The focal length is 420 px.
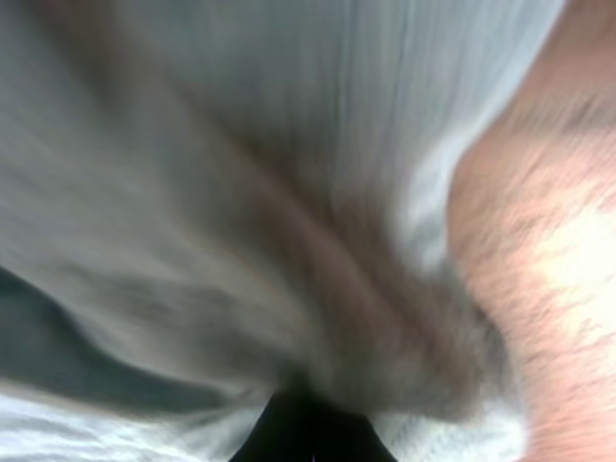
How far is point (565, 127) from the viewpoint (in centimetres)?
7.0

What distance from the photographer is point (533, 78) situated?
6.6 centimetres

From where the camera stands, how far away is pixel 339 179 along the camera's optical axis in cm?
7.5

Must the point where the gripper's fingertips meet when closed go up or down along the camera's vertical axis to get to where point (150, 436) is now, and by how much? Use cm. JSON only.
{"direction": "down", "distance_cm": 1.8}

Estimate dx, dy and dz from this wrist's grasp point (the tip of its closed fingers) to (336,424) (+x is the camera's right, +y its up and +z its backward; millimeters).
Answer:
(4, 5, 31)

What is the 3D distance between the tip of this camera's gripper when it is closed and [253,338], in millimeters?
17

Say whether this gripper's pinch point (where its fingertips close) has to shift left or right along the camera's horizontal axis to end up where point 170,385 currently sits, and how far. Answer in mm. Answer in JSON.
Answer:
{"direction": "left", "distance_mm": 34}

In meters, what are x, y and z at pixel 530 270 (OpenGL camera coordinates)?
(0.045, -0.008, -0.083)

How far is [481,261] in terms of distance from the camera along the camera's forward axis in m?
0.082

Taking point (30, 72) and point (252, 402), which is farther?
point (252, 402)

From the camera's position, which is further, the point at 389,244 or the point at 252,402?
the point at 252,402

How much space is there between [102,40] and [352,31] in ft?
0.131

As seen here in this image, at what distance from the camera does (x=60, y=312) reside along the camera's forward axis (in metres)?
0.093

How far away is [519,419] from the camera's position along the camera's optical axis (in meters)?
0.102

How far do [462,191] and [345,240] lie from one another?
0.077 feet

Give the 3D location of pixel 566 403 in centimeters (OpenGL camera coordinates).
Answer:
(6.3, -4.2, -9.9)

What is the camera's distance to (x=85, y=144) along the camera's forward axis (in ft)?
0.247

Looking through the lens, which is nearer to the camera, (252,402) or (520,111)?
(520,111)

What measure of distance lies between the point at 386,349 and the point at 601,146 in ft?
0.185

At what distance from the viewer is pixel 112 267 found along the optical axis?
8.6 centimetres

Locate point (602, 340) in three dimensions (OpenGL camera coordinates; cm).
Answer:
(6.4, -2.4, -9.0)

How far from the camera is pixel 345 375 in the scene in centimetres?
9.5

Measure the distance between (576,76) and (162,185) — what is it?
0.073m

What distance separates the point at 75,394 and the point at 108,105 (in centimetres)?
7.2

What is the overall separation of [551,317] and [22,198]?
0.361 feet
